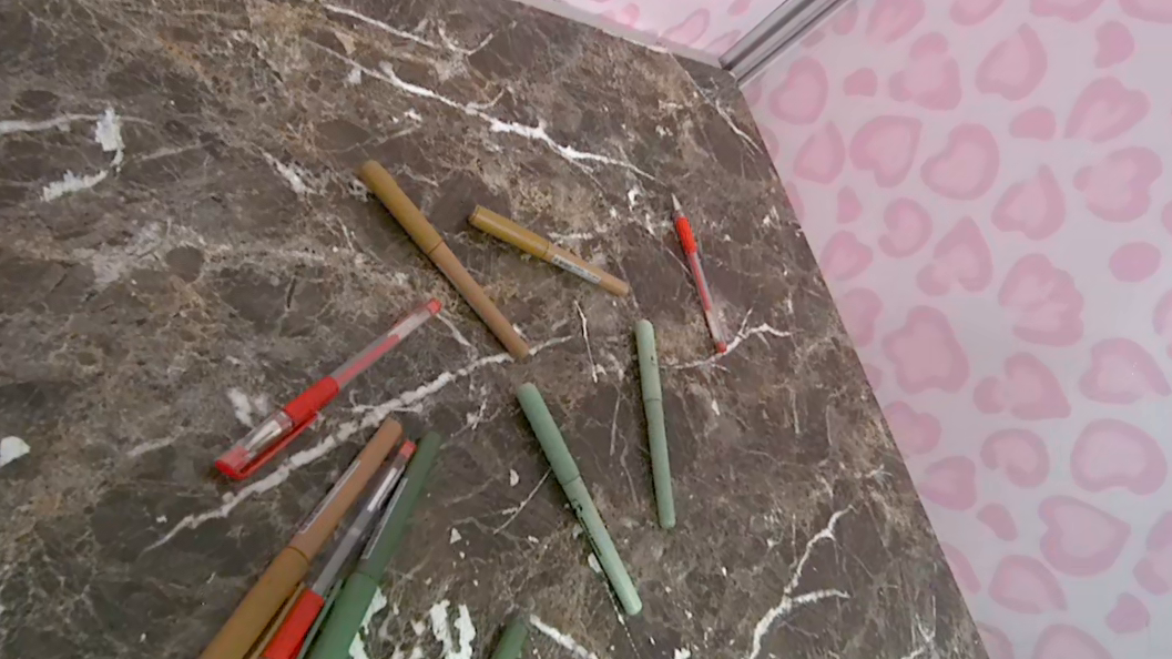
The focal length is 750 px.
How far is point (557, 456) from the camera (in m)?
0.431
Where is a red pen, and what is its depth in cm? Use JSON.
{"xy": [282, 427], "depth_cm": 33.1}
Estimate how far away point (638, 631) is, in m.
0.432
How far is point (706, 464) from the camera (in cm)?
53.8
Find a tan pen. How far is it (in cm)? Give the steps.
Location: (378, 182)
Edge pixels: (363, 163), (527, 355)
Apparent size = √((527 - 363)² + (355 - 163)²) = 253 px
True size ≈ 13.9 cm
Depth = focal length · true size / apparent size = 750 · 13.9 / 253 = 41.2 cm
